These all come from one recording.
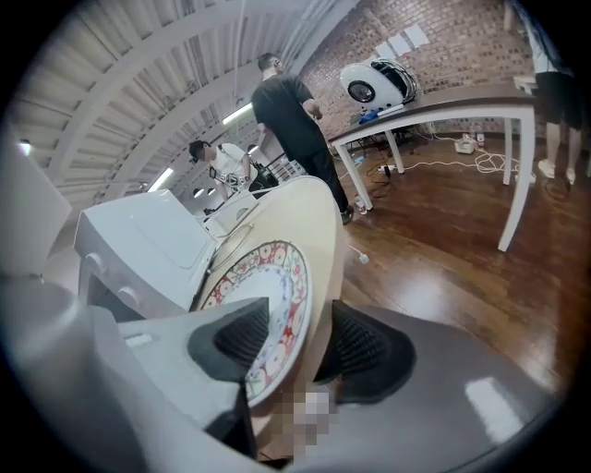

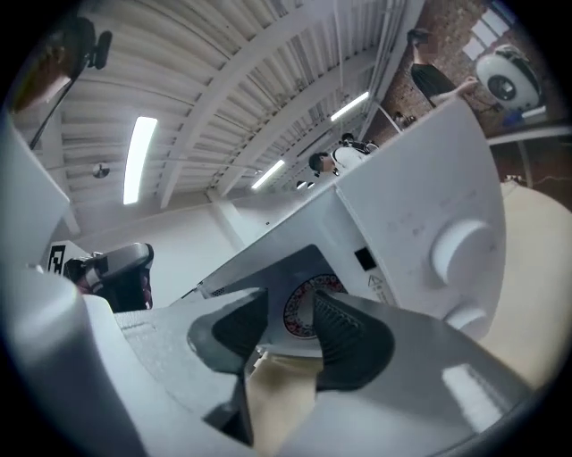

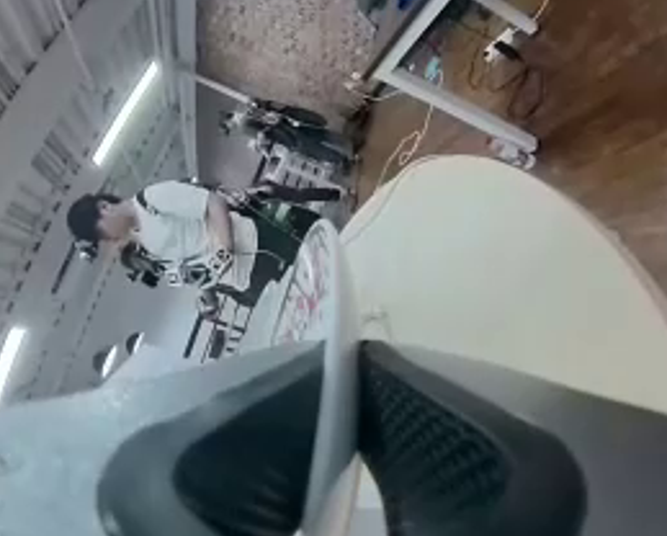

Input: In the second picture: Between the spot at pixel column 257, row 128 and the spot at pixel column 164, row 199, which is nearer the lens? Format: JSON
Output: {"value": "spot at pixel column 164, row 199"}
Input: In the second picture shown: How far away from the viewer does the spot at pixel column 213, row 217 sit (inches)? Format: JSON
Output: {"value_in": 121.2}
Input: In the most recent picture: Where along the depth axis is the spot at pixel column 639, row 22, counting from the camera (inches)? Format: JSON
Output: {"value_in": 34.7}
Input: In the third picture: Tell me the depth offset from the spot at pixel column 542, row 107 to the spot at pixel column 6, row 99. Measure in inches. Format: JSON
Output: {"value_in": 32.9}
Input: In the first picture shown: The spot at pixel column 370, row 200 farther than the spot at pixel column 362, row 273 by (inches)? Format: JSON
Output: {"value_in": 18.2}
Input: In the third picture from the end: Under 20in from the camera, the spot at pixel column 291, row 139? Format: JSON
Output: {"value": false}
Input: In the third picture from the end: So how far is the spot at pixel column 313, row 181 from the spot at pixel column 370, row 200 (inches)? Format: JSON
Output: {"value_in": 49.1}
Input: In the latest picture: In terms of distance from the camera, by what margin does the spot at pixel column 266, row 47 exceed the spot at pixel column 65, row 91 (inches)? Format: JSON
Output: {"value_in": 51.9}
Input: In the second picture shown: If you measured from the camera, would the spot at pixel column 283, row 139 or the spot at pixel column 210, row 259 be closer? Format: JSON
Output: {"value": "spot at pixel column 210, row 259"}
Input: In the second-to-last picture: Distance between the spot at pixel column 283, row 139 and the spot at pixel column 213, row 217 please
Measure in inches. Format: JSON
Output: {"value_in": 109.3}
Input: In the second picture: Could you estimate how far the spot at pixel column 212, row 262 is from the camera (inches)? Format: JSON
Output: {"value_in": 99.1}
